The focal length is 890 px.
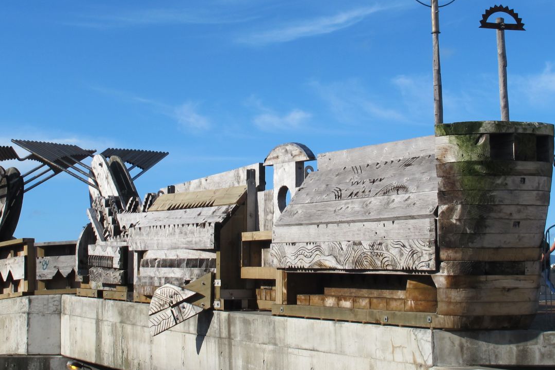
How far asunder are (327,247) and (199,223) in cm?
332

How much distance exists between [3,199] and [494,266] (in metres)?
13.9

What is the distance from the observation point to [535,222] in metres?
7.71

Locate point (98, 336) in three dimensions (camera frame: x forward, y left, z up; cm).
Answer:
(1468, 294, -248)

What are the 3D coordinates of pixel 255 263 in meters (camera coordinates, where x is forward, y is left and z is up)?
(11.84, 0.29, -1.05)

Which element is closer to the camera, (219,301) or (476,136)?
(476,136)

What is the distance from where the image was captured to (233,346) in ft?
36.1

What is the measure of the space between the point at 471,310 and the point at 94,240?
33.5ft

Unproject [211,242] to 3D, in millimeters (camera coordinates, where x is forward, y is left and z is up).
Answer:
(11762, 873, -761)

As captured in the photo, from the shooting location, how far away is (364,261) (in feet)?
28.4

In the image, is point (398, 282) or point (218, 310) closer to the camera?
point (398, 282)

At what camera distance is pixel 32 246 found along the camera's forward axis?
57.0ft

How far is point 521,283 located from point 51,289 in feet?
38.3

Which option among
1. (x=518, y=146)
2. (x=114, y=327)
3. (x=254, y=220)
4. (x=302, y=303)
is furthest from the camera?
(x=114, y=327)

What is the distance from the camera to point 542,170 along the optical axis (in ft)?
25.3

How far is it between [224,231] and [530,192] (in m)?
5.07

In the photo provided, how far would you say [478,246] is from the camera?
7.60 metres

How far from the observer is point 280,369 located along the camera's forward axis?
32.8 ft

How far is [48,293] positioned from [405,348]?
1011cm

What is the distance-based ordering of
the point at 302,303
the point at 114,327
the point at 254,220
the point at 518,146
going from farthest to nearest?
the point at 114,327
the point at 254,220
the point at 302,303
the point at 518,146

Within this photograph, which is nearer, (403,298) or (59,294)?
(403,298)

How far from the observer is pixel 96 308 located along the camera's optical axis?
14.9 m

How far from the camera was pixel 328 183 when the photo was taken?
9778mm
